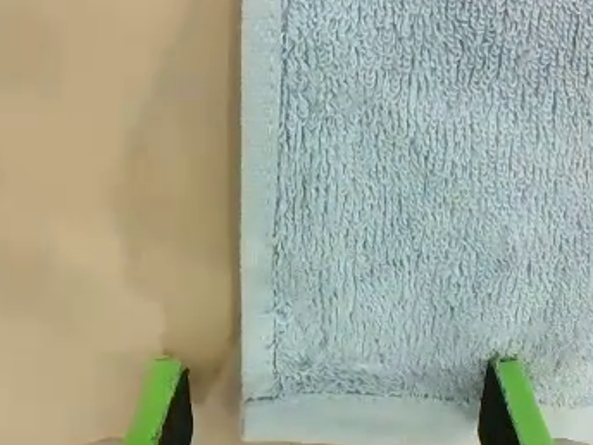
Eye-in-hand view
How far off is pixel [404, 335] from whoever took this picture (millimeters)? 144 millimeters
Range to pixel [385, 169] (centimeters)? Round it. 13 centimeters
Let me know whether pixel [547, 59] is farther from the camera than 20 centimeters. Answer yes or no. no
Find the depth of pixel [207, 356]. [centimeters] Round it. 15 centimeters
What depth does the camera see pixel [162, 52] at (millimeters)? 118 millimeters
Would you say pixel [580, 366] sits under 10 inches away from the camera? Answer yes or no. yes
